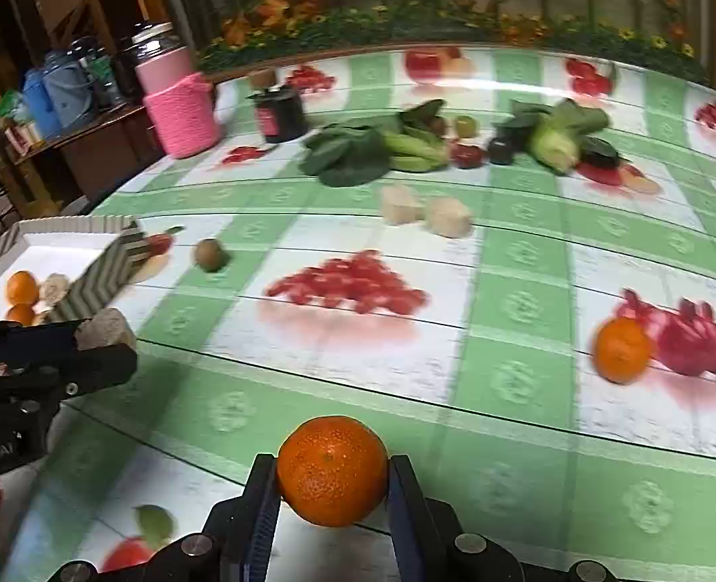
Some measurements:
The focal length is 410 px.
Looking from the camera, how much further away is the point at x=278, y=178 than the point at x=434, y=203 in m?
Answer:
0.112m, approximately.
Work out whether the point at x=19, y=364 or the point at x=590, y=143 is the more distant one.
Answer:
The farther one is the point at x=590, y=143.
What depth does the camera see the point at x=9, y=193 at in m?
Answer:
I'd estimate 1.702m.
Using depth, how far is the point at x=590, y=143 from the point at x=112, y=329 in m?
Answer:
Approximately 0.392m.
